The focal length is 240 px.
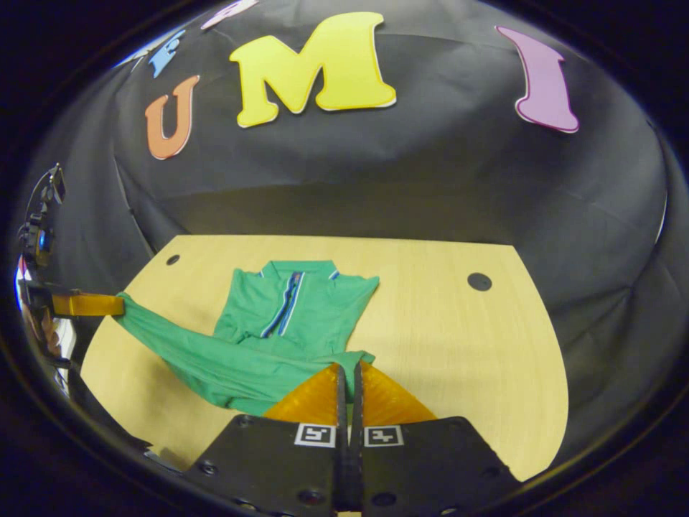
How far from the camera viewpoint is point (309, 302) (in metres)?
0.386

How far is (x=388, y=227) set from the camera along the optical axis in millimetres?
515

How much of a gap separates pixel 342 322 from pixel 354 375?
231 mm

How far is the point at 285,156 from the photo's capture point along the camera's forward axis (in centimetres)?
42.6

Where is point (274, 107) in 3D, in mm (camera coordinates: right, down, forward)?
(-145, -350, 354)

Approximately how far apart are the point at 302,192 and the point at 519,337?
529mm

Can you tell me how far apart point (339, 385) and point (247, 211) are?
558mm

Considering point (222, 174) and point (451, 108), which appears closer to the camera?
point (451, 108)

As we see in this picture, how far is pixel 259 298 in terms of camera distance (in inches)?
15.83

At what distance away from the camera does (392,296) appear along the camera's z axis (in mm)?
391

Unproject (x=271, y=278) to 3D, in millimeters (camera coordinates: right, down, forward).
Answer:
(-149, 47, 453)

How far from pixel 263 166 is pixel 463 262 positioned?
0.495m

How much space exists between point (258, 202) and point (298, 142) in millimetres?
203

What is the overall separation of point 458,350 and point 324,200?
41.7 centimetres

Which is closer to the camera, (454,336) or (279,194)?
(454,336)

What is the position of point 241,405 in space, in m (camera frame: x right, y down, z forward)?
(-0.122, 0.191, 0.194)

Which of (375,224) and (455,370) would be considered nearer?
(455,370)

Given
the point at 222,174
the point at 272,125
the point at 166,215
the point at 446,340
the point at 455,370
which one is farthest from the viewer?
the point at 166,215

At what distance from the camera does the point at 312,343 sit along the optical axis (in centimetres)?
31.9

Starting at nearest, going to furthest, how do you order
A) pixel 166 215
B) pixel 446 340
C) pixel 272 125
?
pixel 446 340 < pixel 272 125 < pixel 166 215

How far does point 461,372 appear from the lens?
25.1cm

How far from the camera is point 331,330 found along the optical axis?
0.335 metres

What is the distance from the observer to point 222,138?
0.418m
